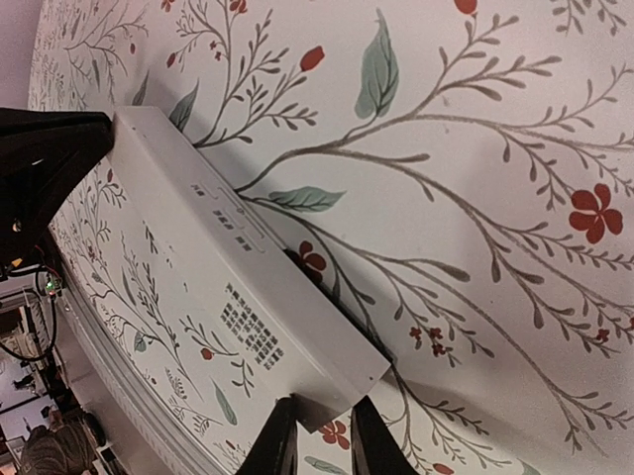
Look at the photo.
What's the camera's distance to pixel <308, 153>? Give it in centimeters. Roughly 10.4 cm from the viewpoint.
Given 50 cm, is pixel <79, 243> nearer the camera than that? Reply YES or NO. YES.
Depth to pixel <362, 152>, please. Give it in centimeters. Somewhere near 9.3 cm.
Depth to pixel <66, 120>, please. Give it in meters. 0.115 m, roughly.
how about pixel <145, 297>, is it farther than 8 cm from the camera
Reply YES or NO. YES.
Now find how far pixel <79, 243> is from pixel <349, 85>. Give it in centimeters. Somewhere around 29.7 cm.
